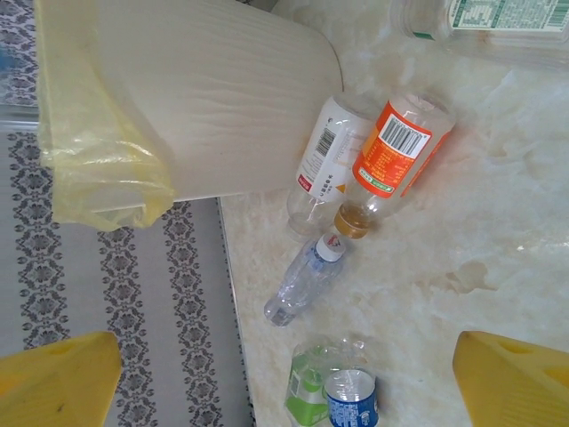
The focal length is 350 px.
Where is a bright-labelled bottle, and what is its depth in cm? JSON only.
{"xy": [344, 124], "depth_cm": 33.7}
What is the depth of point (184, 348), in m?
0.75
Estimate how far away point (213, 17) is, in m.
0.33
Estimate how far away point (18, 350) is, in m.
0.61
